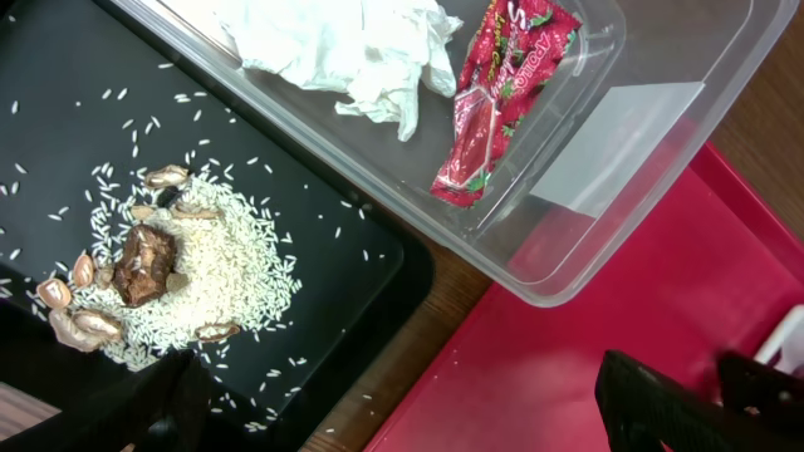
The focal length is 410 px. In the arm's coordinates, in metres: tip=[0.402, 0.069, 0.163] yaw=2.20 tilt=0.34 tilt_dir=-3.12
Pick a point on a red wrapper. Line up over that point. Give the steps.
Red wrapper: at (495, 93)
Spot straight below the gripper: (344, 229)
Error right in the image ~ 0.086 m
Error up in the image ~ 0.084 m
Image right, in the arm's axes = (cos(yaw), sin(yaw)) = (cos(2.20), sin(2.20)) = (-0.589, 0.808)
Image up, in the arm's axes = (-sin(yaw), cos(yaw)) = (-0.808, -0.589)
Move = error right * image right + error up * image up = 0.086 * (-0.589, 0.808) + 0.084 * (-0.808, -0.589) = (-0.119, 0.020) m
New position = tip + move = (0.402, 0.069) + (-0.119, 0.020) = (0.283, 0.089) m
Distance to move = sqrt((-0.119)**2 + 0.020**2) = 0.121 m
Lined up already (within 0.02 m)? 0.121 >= 0.02, so no
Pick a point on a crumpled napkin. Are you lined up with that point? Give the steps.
Crumpled napkin: at (352, 45)
Spot straight below the gripper: (344, 229)
Error right in the image ~ 0.003 m
Error up in the image ~ 0.102 m
Image right, in the arm's axes = (cos(yaw), sin(yaw)) = (cos(2.20), sin(2.20)) = (-0.589, 0.808)
Image up, in the arm's axes = (-sin(yaw), cos(yaw)) = (-0.808, -0.589)
Move = error right * image right + error up * image up = 0.003 * (-0.589, 0.808) + 0.102 * (-0.808, -0.589) = (-0.084, -0.058) m
New position = tip + move = (0.402, 0.069) + (-0.084, -0.058) = (0.318, 0.011) m
Distance to move = sqrt((-0.084)**2 + (-0.058)**2) = 0.102 m
Lined up (within 0.02 m)? 0.102 >= 0.02, so no
